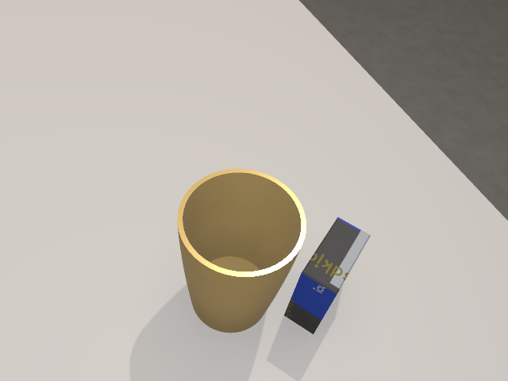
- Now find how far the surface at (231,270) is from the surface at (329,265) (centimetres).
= 7.5
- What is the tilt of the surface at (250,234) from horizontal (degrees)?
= 85
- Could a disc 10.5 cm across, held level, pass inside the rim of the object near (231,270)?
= no
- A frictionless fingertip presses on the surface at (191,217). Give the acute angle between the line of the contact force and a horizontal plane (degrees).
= 3
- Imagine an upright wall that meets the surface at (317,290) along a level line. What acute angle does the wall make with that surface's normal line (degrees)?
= 90
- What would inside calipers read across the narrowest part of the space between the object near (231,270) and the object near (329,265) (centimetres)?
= 0.6
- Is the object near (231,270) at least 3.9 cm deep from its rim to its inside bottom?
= yes
